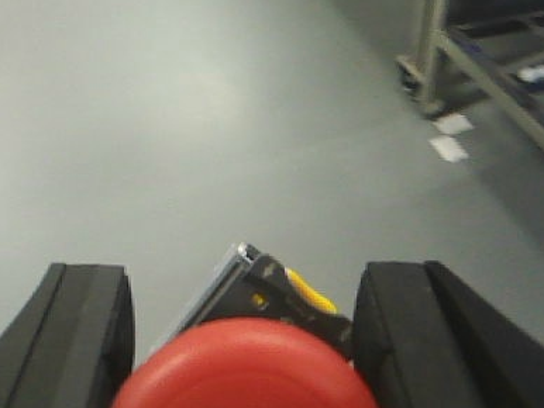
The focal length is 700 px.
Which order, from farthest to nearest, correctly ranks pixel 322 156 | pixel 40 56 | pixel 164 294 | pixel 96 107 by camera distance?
pixel 40 56 → pixel 96 107 → pixel 322 156 → pixel 164 294

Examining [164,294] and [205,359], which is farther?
[164,294]

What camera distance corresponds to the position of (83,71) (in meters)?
1.792

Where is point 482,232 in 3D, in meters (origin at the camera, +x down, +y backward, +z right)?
(0.056, -1.428, 0.421)

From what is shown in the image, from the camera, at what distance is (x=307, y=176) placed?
1.540m

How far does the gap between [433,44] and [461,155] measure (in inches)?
10.36

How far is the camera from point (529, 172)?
1.514 metres

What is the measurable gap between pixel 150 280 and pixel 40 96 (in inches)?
25.59

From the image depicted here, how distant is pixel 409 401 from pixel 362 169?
146.8 centimetres

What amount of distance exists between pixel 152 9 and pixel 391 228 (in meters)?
0.980

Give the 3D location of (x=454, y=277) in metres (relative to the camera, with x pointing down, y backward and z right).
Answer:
(0.011, -0.113, 0.029)

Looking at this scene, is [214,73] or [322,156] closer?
[322,156]

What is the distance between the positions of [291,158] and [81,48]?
0.708 m

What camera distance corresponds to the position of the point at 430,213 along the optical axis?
1.463 meters

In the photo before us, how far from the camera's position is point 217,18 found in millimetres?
1899

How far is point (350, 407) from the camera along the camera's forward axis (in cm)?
9.5

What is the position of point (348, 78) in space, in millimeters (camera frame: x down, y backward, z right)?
(-316, -1725, 193)

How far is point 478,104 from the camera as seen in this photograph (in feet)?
5.389

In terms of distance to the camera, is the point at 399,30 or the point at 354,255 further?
the point at 399,30

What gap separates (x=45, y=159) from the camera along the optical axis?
1609mm

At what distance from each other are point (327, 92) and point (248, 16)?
14.97 inches

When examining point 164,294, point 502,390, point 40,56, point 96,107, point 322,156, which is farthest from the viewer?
point 40,56

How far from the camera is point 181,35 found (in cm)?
186.5
